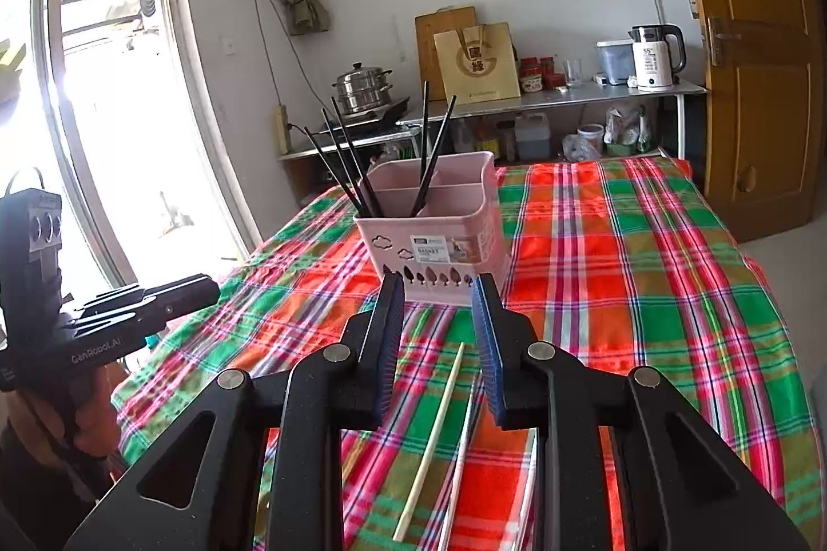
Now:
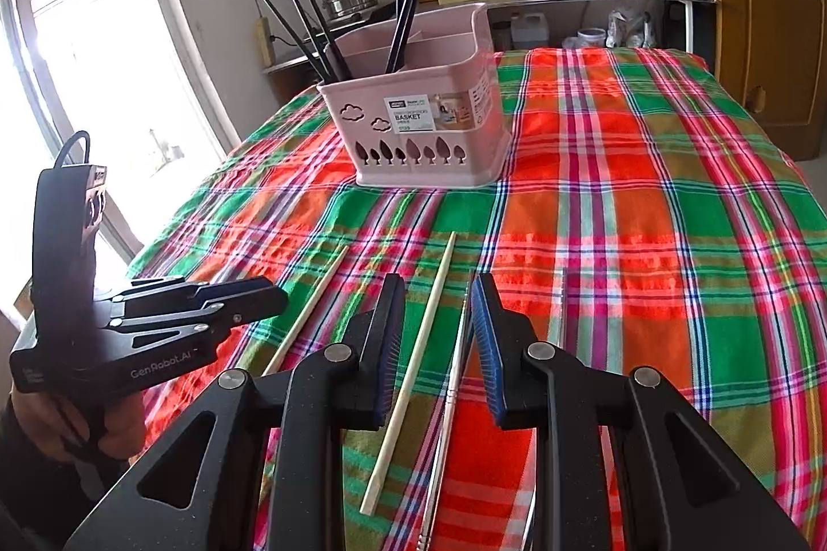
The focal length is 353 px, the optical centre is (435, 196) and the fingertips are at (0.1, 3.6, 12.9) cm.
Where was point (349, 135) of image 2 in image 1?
[378, 258]
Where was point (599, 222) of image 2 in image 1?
[575, 335]
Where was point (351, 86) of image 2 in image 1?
[383, 222]
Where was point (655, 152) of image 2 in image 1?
[628, 272]
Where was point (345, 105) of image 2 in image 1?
[376, 236]
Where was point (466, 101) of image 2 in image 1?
[475, 243]
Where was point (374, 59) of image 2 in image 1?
[400, 196]
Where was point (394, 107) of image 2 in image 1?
[417, 243]
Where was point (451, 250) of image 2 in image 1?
[461, 357]
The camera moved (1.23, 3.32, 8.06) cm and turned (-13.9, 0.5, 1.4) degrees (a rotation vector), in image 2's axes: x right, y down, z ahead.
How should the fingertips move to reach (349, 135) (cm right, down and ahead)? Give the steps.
Match in image 1: (378, 258)
Lens distortion: too large to triangulate
Depth by eye ≈ 31.7 cm
Right of the camera ≈ -7.9 cm
Down from the camera ≈ -5.7 cm
Offset = (right, down, depth) - fingertips = (-7.9, -5.7, 31.7) - (0.1, 3.6, 12.9) = (-8.0, -9.3, 18.8) cm
If I closed now, would that point be between the fingertips? no
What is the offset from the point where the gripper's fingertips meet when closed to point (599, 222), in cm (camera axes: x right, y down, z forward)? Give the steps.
Match in image 1: (575, 335)
Lens distortion: too large to triangulate
Depth by eye ≈ 23.0 cm
Right of the camera ≈ 11.6 cm
Down from the camera ≈ 1.8 cm
Offset = (right, down, depth) - fingertips = (11.6, 1.8, 23.0) - (0.1, 3.6, 12.9) = (11.5, -1.8, 10.1) cm
If I closed now, would that point be between the fingertips? no
